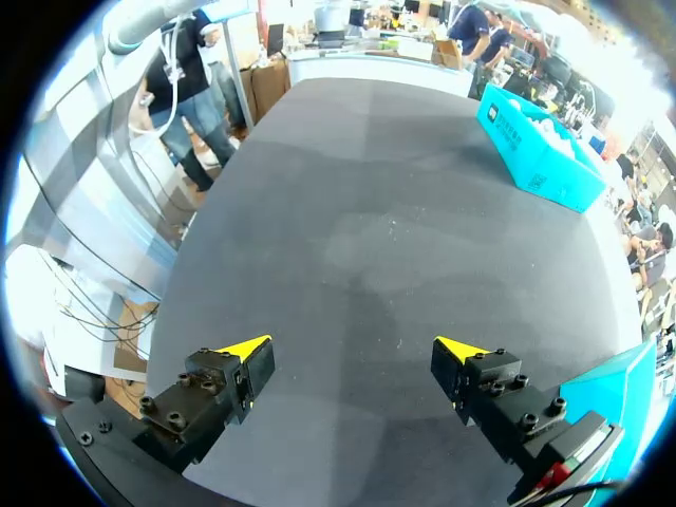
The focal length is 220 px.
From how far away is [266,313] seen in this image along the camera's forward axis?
25.6cm

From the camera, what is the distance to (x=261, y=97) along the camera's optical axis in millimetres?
1497

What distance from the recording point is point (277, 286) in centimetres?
27.3

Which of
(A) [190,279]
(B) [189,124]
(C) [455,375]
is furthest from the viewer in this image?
(B) [189,124]

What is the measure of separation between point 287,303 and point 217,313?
0.104 m

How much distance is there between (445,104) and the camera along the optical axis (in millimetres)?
575

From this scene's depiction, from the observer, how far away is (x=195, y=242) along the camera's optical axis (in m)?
0.302

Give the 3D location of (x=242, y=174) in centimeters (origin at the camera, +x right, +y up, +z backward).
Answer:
(-21.6, 16.7, -37.4)

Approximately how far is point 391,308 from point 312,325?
0.318 ft

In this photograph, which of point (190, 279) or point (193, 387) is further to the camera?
point (190, 279)

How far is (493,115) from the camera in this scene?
0.434 m

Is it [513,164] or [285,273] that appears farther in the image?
[513,164]

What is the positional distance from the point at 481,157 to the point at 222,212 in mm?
560

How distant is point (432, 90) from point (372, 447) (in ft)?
3.390

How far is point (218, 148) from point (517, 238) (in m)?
1.515

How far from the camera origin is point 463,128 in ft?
1.605

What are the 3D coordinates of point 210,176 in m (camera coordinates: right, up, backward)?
(-1.115, 0.650, -1.393)

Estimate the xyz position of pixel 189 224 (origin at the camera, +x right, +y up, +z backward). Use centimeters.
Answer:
(-104.5, 22.7, -112.8)

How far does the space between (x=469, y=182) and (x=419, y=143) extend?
144 millimetres

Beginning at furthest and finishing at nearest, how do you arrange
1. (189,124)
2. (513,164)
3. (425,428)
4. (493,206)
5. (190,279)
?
1. (189,124)
2. (513,164)
3. (493,206)
4. (190,279)
5. (425,428)

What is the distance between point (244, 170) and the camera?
1.247ft

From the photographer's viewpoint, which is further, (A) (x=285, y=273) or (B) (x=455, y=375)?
(A) (x=285, y=273)

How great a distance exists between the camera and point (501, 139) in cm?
42.3
